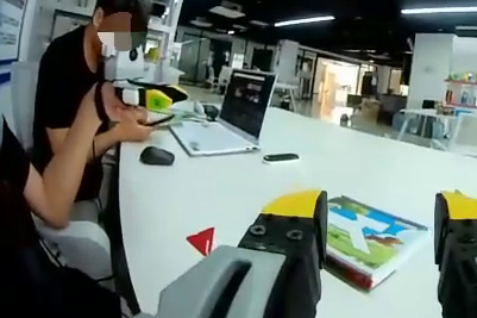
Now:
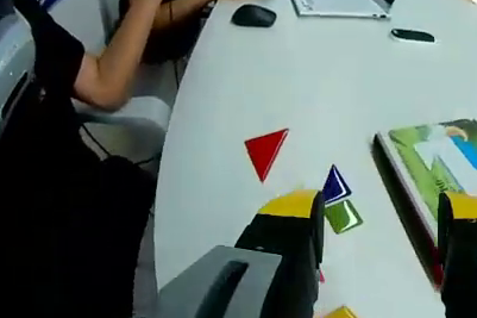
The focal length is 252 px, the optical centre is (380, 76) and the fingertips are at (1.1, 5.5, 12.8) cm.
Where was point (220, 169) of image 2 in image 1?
[175, 256]
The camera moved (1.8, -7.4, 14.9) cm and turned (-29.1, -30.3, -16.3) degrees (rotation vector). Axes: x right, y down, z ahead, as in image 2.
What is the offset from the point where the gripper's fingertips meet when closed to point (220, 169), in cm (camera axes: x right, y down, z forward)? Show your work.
Match in image 1: (175, 256)
Lens distortion: too large to triangulate
Depth ≈ 22.0 cm
Right of the camera ≈ -17.3 cm
Down from the camera ≈ 10.1 cm
From the fingertips = (right, down, depth) - fingertips = (-17.3, 10.1, 22.0) - (1.1, 5.5, 12.8) = (-18.4, 4.6, 9.2) cm
Would the fingertips close on that exact spot? no
